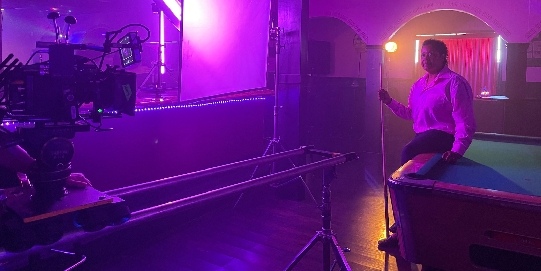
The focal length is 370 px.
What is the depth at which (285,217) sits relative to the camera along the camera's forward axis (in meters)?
3.71

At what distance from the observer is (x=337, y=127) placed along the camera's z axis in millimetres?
8383

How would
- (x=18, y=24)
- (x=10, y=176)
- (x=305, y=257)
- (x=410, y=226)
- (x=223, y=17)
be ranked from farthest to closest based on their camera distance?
(x=18, y=24) → (x=223, y=17) → (x=305, y=257) → (x=410, y=226) → (x=10, y=176)

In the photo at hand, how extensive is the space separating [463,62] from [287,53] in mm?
6539

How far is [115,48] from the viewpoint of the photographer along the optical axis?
577cm

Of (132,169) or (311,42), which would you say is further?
(311,42)

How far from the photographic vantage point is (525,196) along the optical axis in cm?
161

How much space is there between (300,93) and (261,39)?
751 mm

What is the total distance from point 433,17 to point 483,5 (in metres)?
2.16

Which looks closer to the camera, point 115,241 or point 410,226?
point 410,226

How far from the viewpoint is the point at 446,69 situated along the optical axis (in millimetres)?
2852

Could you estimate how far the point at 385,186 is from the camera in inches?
127

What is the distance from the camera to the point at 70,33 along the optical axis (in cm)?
707

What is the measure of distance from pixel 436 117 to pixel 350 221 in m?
1.32

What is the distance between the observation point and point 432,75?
2.94 meters

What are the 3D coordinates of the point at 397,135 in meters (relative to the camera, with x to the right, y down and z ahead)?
(2.78, 0.00, 8.16)

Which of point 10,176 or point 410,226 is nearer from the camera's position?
point 10,176

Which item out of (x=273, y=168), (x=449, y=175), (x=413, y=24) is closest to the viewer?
(x=449, y=175)

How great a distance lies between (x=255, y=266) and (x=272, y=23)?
9.64 feet

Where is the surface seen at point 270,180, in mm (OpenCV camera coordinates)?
(-1, 186, 1559)

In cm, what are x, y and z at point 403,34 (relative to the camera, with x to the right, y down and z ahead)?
(296, -225, 832)

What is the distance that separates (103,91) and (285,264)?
2.05 m

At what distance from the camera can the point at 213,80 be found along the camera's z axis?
345 centimetres
